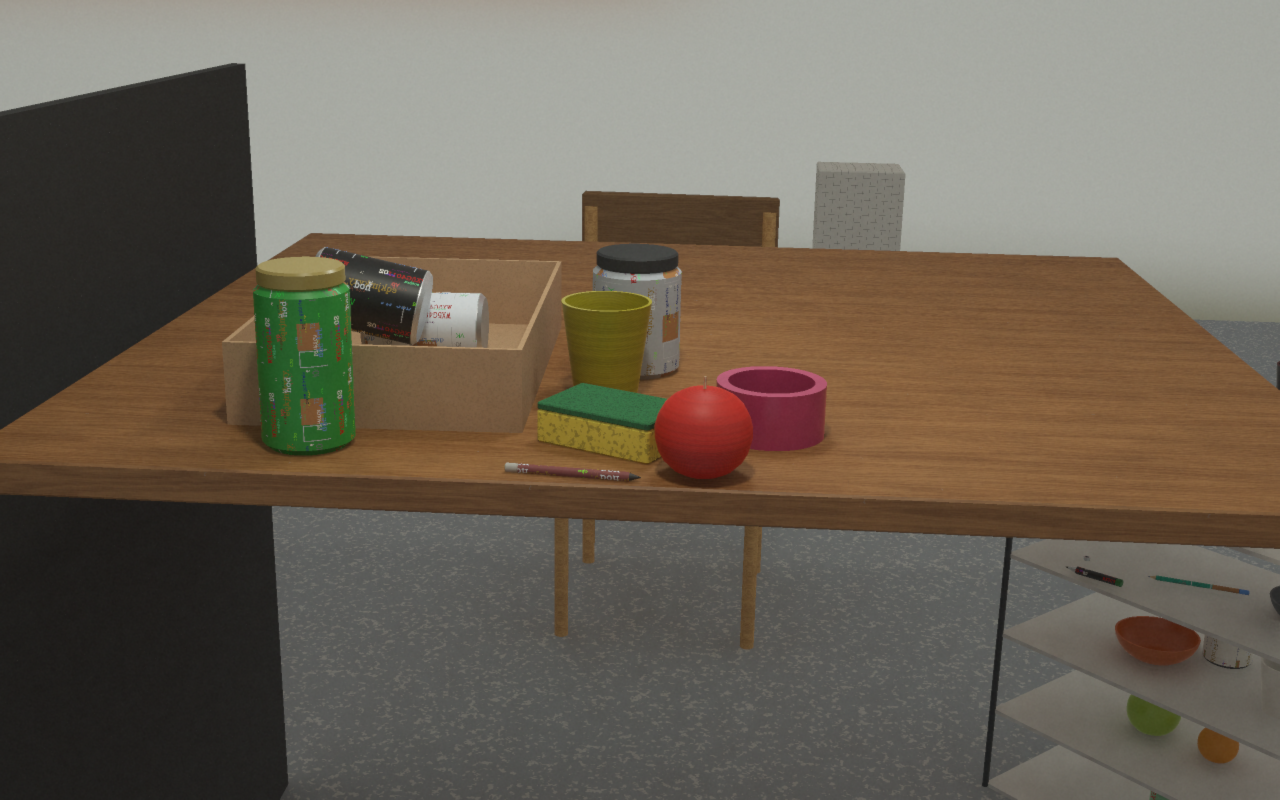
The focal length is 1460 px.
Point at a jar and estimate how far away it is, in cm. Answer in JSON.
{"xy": [304, 355], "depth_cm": 118.1}
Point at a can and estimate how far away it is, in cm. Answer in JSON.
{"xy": [385, 296], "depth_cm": 138.8}
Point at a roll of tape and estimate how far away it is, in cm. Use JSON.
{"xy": [780, 412], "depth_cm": 123.4}
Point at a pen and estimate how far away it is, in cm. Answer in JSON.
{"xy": [570, 472], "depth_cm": 117.0}
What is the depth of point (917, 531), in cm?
114.9
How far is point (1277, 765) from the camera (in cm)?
227.9
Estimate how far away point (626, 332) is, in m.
1.335
